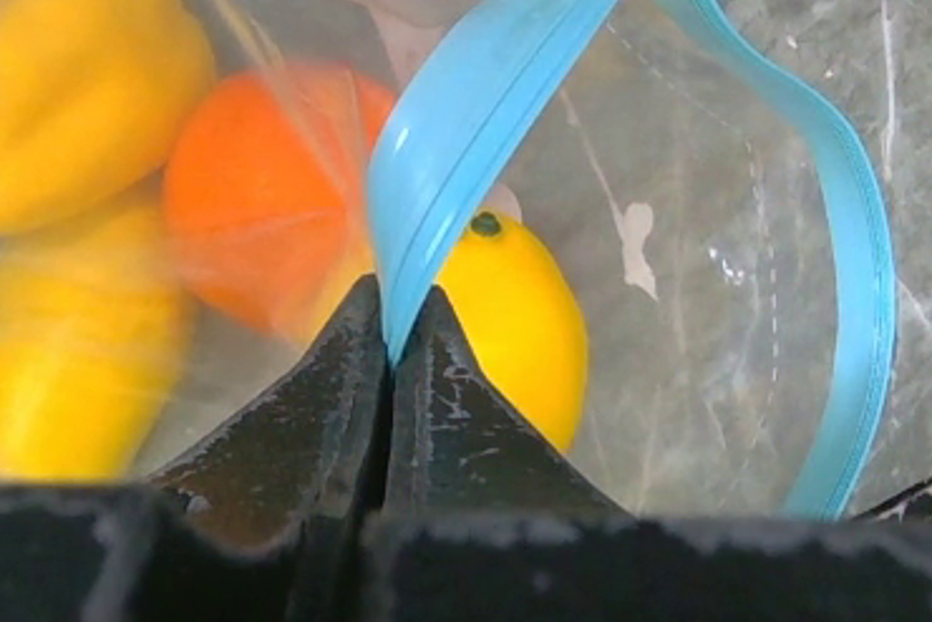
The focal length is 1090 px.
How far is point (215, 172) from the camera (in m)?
0.28
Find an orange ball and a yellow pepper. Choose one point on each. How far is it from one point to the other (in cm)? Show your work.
Orange ball: at (263, 172), depth ≈ 27.4 cm
Yellow pepper: at (41, 79), depth ≈ 26.7 cm
Difference in the image plane ≈ 5.8 cm
Depth difference = 27.4 - 26.7 = 0.7 cm
Distance = √(difference in the image plane² + depth difference²) = √(5.8² + 0.7²) = 5.8 cm
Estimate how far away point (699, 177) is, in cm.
37.7
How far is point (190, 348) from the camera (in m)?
0.29
